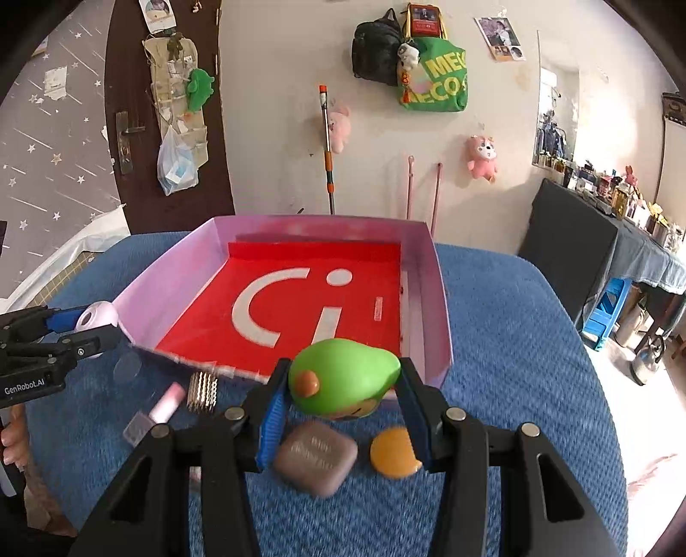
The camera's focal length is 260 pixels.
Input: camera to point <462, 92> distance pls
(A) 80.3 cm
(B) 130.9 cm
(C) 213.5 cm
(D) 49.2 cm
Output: (A) 80.3 cm
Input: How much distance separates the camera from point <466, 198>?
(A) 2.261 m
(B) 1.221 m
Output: (B) 1.221 m
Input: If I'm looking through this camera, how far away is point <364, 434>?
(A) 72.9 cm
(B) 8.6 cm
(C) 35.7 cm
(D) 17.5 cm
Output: (D) 17.5 cm
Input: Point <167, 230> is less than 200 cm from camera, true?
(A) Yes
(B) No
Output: (A) Yes
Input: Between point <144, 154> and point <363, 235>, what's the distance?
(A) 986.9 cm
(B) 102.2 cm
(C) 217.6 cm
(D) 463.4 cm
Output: (B) 102.2 cm
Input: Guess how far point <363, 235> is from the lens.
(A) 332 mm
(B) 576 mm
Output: (A) 332 mm
